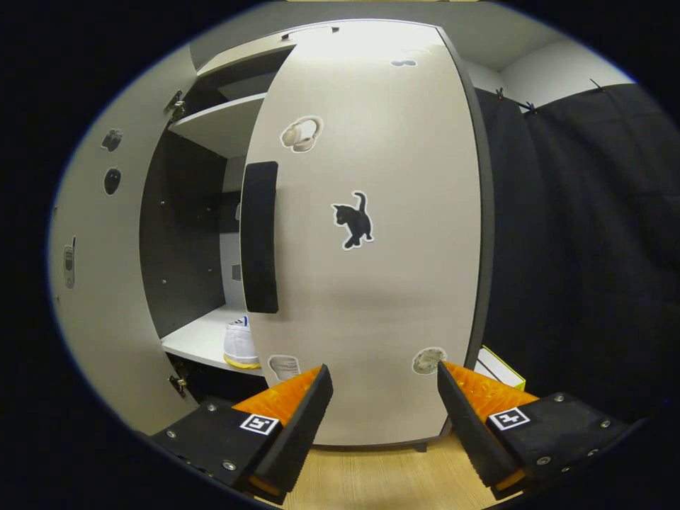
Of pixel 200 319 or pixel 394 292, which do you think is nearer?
pixel 394 292

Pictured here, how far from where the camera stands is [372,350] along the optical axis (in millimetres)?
216

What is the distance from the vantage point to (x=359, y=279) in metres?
0.208

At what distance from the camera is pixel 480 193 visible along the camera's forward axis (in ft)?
0.629

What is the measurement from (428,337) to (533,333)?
78.5cm

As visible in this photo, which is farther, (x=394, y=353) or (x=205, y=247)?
(x=205, y=247)

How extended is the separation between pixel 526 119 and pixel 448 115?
94.6cm

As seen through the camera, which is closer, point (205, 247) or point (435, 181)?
point (435, 181)

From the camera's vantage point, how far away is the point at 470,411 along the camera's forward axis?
6.4 centimetres

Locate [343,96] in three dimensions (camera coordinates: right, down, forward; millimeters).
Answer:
(-7, -197, 190)

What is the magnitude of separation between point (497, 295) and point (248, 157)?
31.95 inches

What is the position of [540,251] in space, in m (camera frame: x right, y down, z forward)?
(0.717, -0.020, 0.577)

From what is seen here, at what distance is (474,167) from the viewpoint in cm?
18.8

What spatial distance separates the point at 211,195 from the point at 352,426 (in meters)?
0.629

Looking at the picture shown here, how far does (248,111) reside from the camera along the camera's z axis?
0.333m

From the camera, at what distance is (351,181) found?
0.652 ft

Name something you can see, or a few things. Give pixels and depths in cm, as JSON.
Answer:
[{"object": "black handle", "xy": [259, 237], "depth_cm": 17.3}, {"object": "white shoe", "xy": [240, 345], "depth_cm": 24.4}, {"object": "yellow-edged box", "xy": [502, 365], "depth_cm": 28.3}]

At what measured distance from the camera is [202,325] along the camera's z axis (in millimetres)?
399
